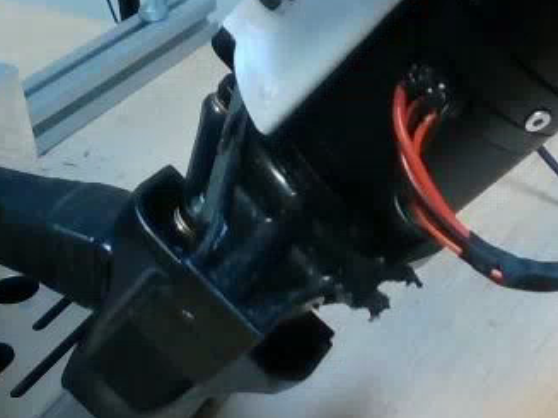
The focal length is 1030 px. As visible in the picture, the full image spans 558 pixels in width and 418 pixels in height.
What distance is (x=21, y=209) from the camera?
0.28 m

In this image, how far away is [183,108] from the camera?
673 millimetres

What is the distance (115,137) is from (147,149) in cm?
2.6

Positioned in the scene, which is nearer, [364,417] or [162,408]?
[162,408]

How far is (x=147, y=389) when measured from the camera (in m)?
0.27

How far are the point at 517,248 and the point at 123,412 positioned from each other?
0.992 ft

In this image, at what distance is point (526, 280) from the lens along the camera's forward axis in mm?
214

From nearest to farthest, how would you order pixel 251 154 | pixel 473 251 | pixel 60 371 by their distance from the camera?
pixel 473 251 → pixel 251 154 → pixel 60 371

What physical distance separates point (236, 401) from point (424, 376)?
0.08 m

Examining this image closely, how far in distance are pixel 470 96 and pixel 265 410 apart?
24.1 cm

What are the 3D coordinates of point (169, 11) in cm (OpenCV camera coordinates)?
(-7.4, -13.5, 73.5)

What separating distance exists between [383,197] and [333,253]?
1.8 cm

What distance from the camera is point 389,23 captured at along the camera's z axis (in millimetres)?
223

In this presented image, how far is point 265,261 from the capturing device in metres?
0.25

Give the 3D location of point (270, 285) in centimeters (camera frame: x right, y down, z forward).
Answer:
(-0.2, 1.8, 24.9)

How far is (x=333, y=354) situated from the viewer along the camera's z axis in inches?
18.19

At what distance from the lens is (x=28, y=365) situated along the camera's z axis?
376mm

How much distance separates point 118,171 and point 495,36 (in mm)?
417

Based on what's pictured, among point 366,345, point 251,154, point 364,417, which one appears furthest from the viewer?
point 366,345

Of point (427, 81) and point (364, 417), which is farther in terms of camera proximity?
point (364, 417)

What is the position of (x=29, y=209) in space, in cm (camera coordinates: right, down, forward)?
(-6.4, 0.0, 27.5)

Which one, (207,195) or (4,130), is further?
(4,130)

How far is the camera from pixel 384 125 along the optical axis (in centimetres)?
23.4
